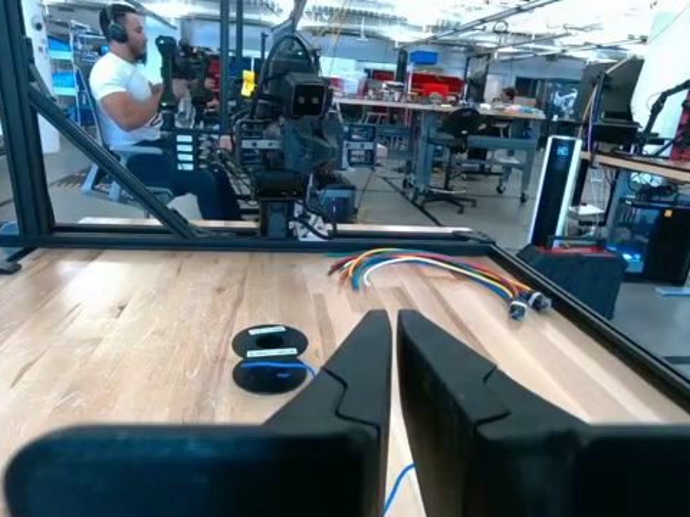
Prompt: Work out how far the point at (679, 168) is from the camera's viewpoint. I need it in meters. Roughly is fine.
Response: 2.8 metres

Prompt: I'm trying to tell which is farther from the camera, the point at (38, 348) or the point at (492, 79).
Response: The point at (492, 79)

Prompt: Out of the point at (661, 231) and the point at (479, 279), which one is the farther away?
Response: The point at (661, 231)

Prompt: Would you say the point at (532, 239) lies more than 5.2 metres from where the camera is?
Response: No

Prompt: Is the point at (546, 450) less than 0.09 metres out from the lens?
Response: Yes

Prompt: I'd like to know the distance between the point at (38, 348) and the point at (492, 79). I need it in meters. Roughly is fine.
Response: 5.2 metres

